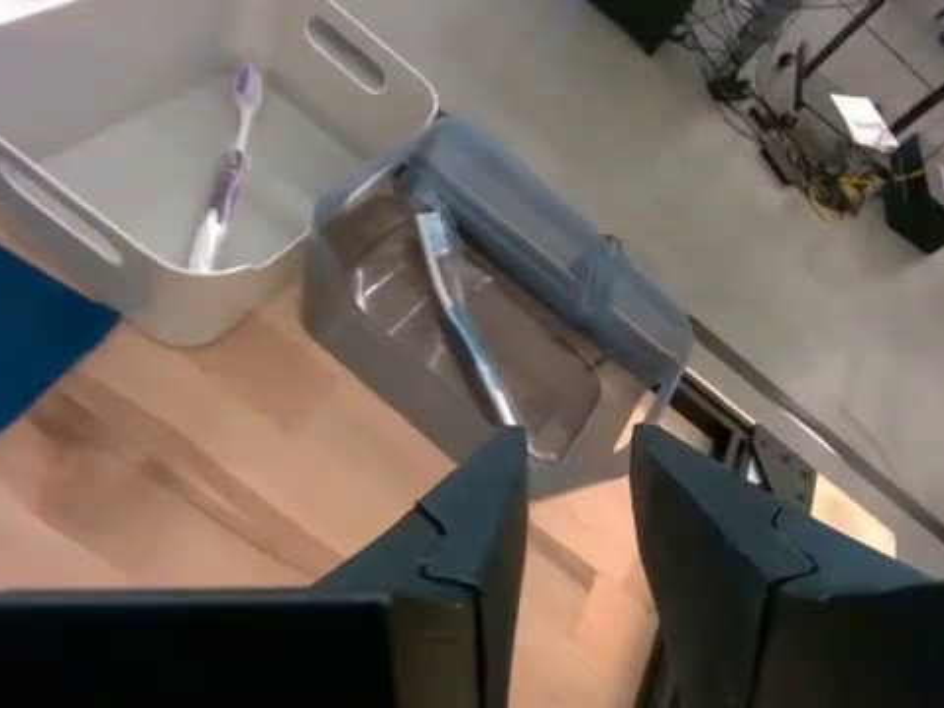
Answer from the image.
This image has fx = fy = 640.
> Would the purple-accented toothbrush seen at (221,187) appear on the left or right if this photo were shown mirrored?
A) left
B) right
B
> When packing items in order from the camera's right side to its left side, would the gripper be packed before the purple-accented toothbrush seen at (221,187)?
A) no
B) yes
B
